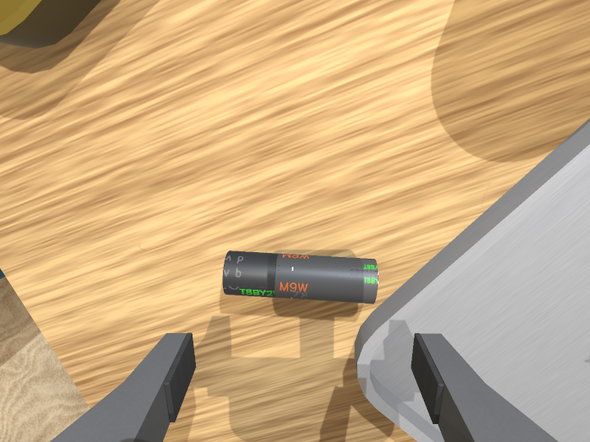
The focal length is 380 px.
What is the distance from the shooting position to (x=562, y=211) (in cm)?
17.1

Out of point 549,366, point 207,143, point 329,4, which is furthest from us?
point 549,366

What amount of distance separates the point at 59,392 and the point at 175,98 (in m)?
0.449

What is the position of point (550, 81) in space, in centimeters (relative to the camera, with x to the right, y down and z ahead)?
(10.6, -5.8, 15.8)

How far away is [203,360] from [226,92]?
14.3 centimetres

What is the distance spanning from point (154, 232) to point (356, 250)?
101 millimetres

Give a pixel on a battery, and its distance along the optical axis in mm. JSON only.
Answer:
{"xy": [301, 277], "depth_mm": 170}

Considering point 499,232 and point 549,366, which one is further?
point 549,366

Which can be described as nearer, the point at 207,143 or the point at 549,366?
the point at 207,143

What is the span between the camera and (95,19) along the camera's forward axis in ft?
0.530

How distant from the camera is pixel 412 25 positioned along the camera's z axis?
155 millimetres

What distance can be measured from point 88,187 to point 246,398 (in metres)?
0.142

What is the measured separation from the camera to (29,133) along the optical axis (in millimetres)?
178

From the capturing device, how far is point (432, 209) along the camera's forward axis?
0.177 metres

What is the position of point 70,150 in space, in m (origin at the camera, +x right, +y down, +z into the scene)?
(-0.106, -0.034, 0.180)

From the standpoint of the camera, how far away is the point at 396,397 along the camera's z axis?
0.675 feet

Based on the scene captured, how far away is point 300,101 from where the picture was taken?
0.546 ft

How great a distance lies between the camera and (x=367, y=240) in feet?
0.604
